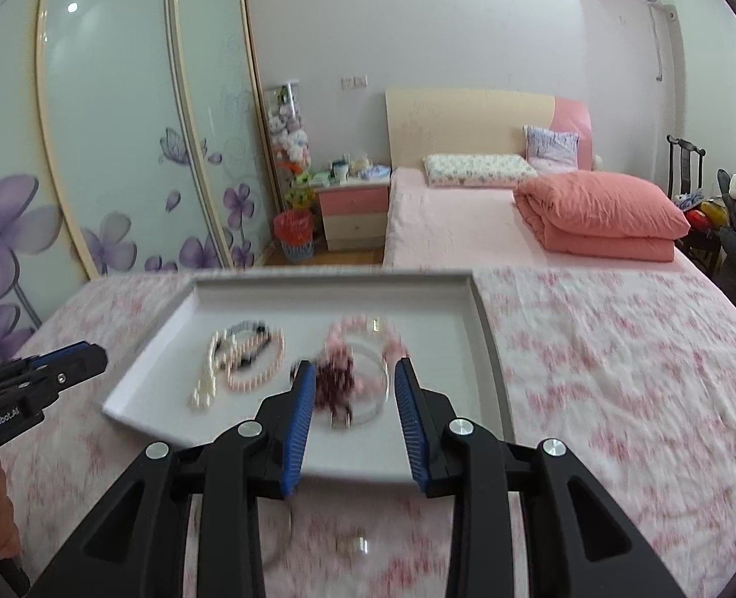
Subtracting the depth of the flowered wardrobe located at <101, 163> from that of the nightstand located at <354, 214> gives 46 inches.
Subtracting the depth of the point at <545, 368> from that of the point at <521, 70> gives 50 inches.
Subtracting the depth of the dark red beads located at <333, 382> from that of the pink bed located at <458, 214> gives 41 inches.
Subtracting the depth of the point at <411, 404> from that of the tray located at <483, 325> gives 6 inches.
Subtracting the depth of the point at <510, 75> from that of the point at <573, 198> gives -26 inches.
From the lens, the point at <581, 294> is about 12 inches away.
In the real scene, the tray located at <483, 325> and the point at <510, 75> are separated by 84 inches, point to point.
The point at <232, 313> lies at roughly 13 inches from the camera.
